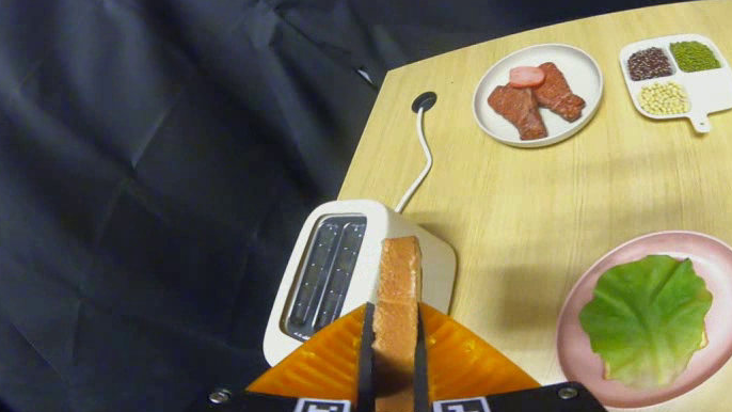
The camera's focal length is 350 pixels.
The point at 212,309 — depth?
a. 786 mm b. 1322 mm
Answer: a.
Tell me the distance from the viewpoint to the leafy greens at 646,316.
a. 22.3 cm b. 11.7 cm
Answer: a.
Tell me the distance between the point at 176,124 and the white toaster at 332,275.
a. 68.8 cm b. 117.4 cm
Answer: a.
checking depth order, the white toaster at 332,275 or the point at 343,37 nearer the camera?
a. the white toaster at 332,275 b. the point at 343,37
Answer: a.
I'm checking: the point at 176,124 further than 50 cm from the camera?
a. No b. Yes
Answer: b.
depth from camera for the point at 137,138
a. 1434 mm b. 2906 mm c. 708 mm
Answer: c.
